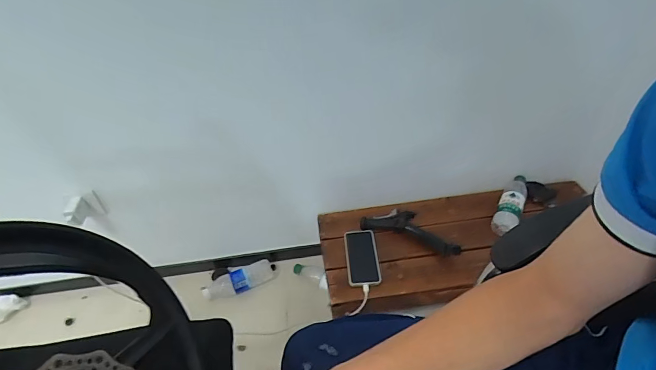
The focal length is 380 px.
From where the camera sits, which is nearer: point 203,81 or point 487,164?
point 203,81

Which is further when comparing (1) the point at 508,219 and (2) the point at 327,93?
(1) the point at 508,219

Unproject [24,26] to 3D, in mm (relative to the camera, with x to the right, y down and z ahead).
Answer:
(-484, -251, 601)

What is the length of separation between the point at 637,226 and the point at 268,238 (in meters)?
0.995

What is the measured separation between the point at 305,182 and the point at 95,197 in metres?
0.540

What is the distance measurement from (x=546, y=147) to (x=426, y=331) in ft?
2.861

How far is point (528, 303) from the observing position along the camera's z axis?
343 mm

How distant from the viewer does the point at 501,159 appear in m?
1.046

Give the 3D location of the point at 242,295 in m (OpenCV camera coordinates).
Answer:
(-0.259, 0.334, 1.143)

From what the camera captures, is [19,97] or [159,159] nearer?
[19,97]

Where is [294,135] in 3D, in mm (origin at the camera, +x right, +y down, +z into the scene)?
(-77, -112, 860)

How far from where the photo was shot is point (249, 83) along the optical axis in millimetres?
652

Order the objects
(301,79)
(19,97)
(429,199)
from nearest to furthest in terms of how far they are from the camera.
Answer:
(301,79)
(19,97)
(429,199)

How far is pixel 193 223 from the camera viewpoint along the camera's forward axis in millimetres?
1094

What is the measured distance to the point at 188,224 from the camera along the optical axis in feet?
3.582

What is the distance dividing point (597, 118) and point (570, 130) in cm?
6.9

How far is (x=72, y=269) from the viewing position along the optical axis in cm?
45.1

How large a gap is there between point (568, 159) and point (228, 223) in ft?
3.261

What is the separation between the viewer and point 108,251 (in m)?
0.440

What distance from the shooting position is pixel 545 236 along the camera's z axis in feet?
1.425

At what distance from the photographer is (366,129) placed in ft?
2.804

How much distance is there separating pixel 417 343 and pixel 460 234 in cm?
71.9

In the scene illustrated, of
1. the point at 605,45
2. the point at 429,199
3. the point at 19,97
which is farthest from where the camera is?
the point at 429,199
